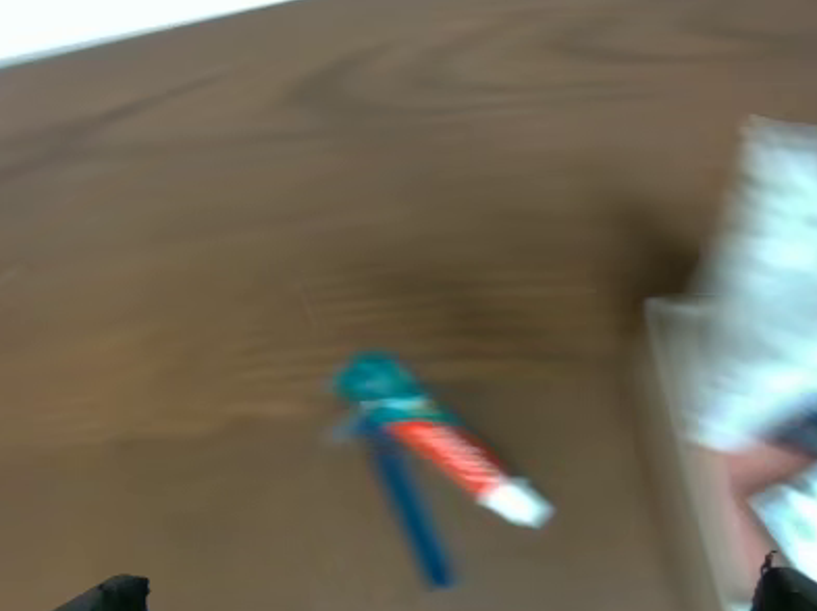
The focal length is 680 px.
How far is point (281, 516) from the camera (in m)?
0.402
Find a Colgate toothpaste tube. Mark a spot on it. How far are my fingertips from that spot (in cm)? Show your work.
Where the fingertips would meet: at (430, 608), depth ≈ 9.5 cm
Colgate toothpaste tube: at (375, 381), depth ≈ 42.0 cm
Ahead = object depth - fingertip depth = 42.0 - 9.5 = 32.5 cm
Right of the fingertips ≈ -3.8 cm
Down from the fingertips ≈ -2.6 cm
Total distance = √(ahead² + right² + down²) = √(32.5² + (-3.8)² + (-2.6)²) = 32.8 cm
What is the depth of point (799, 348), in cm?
24.3
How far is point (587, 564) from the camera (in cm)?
36.9
